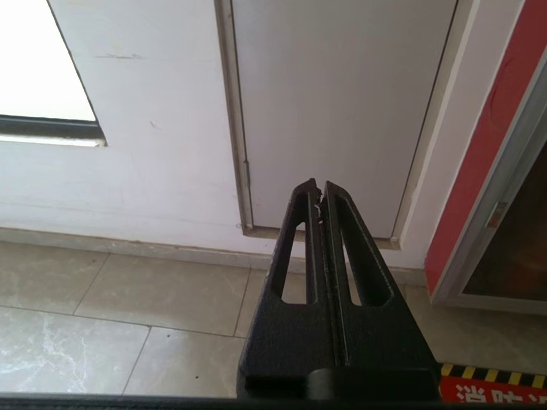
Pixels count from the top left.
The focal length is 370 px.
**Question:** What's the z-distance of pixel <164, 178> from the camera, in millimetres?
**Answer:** About 1207 millimetres.

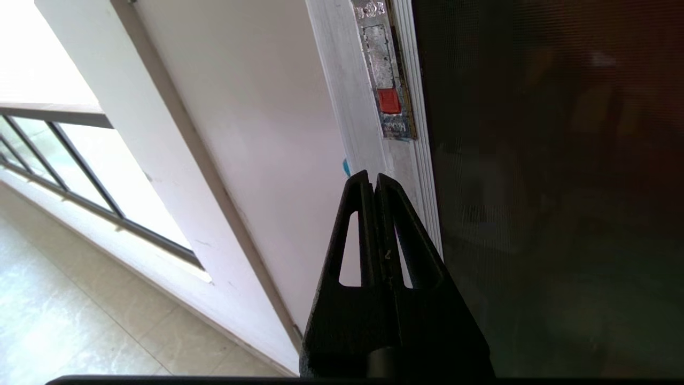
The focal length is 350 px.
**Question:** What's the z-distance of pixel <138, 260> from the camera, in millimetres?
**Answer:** About 2186 millimetres.

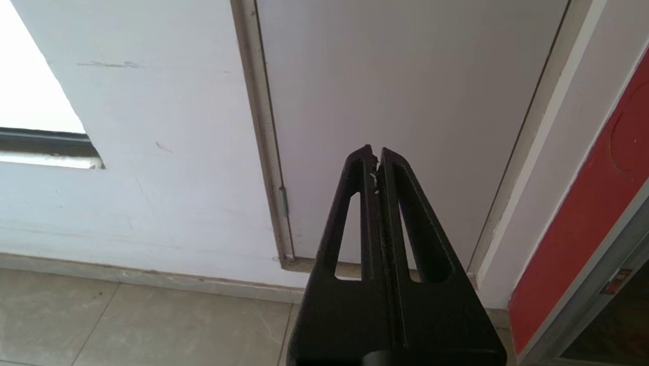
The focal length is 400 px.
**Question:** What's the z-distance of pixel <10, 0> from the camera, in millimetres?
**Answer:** About 698 millimetres.

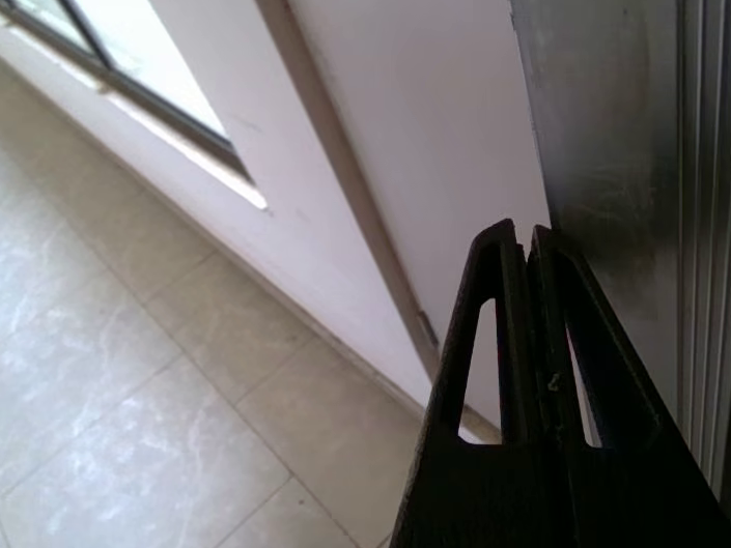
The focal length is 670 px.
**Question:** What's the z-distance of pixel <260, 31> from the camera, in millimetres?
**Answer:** About 829 millimetres.

